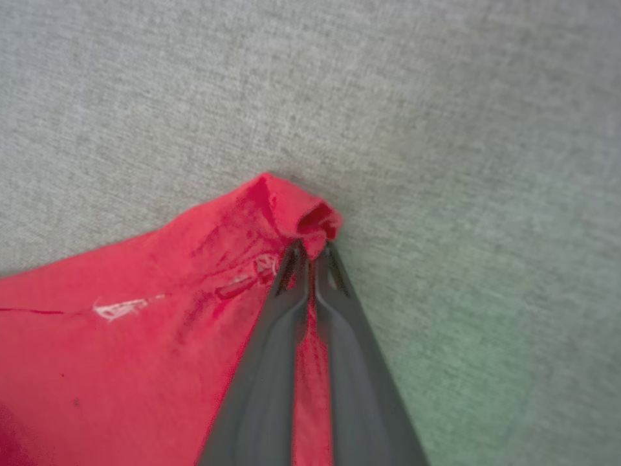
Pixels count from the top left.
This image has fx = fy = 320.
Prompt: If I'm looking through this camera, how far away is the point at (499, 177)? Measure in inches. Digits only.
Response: 3.2

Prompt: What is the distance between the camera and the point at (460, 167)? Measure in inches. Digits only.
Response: 3.2

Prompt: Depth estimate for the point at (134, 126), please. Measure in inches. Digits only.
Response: 3.8

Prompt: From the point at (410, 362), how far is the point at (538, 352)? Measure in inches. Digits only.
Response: 1.4

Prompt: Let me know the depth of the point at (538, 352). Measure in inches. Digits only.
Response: 3.4

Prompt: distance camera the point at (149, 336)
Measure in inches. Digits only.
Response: 4.1

